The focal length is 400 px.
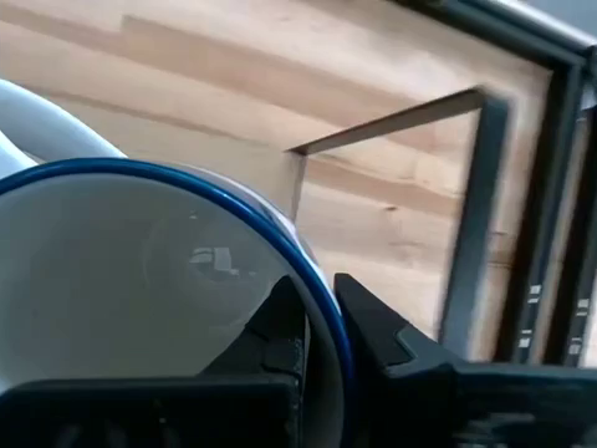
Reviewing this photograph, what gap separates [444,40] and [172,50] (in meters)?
0.20

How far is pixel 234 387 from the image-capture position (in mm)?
35

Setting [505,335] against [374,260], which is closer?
[374,260]

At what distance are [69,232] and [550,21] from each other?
1.273 ft

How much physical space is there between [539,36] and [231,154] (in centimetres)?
26.4

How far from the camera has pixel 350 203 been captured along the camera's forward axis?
0.29m

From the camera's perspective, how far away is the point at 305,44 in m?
0.28

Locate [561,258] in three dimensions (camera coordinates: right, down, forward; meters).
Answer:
(0.220, 0.029, 0.349)

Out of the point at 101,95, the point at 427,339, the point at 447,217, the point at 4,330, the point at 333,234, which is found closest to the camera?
the point at 427,339

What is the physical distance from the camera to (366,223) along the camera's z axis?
0.30 meters

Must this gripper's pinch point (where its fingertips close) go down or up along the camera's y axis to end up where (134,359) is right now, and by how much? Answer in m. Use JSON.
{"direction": "down", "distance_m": 0.021}

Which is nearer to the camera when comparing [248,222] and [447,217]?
[248,222]

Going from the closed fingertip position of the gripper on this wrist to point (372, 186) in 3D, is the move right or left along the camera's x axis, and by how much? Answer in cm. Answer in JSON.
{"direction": "right", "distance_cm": 4.9}

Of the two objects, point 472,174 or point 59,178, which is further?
point 472,174

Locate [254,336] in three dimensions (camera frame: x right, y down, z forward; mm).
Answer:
(-8, 20, 70)

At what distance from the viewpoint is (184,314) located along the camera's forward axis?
0.12 m

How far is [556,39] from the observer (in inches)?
13.12

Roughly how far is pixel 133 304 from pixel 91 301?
0.01 meters

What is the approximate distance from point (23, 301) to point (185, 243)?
4.5 cm

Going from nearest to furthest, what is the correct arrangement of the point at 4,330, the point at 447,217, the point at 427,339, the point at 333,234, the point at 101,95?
1. the point at 427,339
2. the point at 4,330
3. the point at 101,95
4. the point at 333,234
5. the point at 447,217

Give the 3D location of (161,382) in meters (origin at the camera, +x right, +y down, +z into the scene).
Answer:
(-0.012, 0.014, 0.035)

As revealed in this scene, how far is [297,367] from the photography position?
62 mm

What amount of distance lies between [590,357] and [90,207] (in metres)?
0.43

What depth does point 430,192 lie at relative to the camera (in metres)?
0.32

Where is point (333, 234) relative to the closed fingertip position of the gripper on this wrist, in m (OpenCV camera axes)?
(0.020, -0.011, 0.180)

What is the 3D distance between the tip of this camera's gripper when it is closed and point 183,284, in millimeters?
37

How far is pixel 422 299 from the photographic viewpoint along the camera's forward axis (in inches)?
12.49
